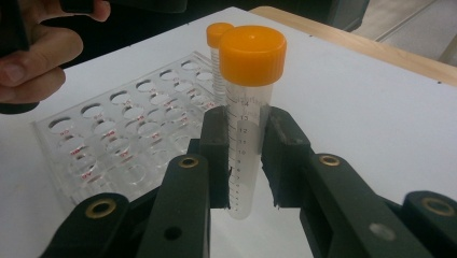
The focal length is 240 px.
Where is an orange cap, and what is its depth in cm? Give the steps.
Location: (252, 45)
Edges: (220, 56), (285, 56)
Size in the image = 285 - 220 = 65 px
True size ~ 1.9 cm
Distance from the camera = focal length * true size / size in the image = 240 * 1.9 / 65 = 7.0 cm
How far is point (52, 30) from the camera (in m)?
0.148
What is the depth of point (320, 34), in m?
0.457
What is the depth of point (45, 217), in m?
0.198
